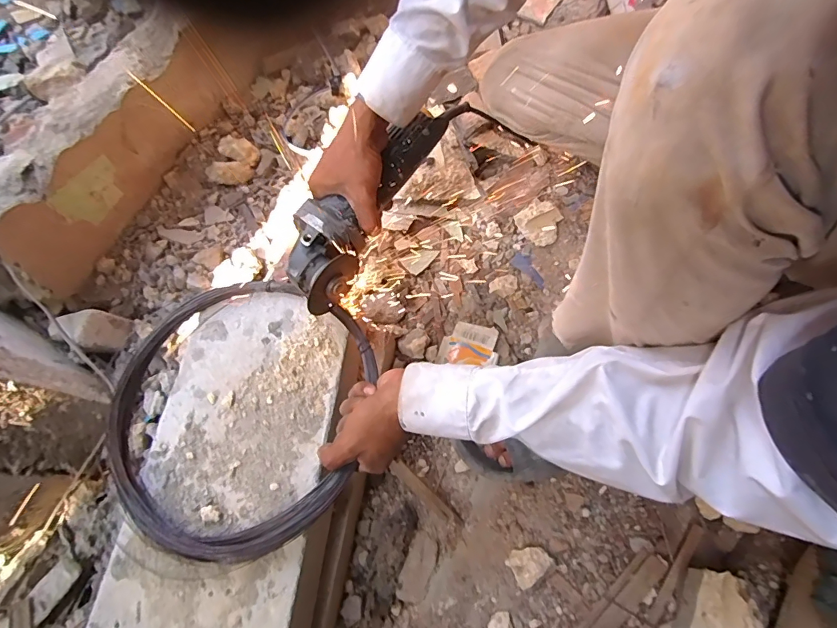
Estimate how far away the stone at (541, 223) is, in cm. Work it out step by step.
Endpoints: (526, 206), (555, 241)
Actual span ≈ 7.2 cm
Span in pixels = √((555 − 526)² + (241 − 206)²) = 45 px
Focal length ≈ 440 px
Depth = focal length × actual span / span in pixels = 440 × 7.2 / 45 = 70.4 cm
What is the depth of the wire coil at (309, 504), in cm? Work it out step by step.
Endpoints: (239, 283), (239, 562)
Actual span ≈ 30.2 cm
Span in pixels = 562 − 283 = 279 px
Depth = focal length × actual span / span in pixels = 440 × 30.2 / 279 = 47.6 cm
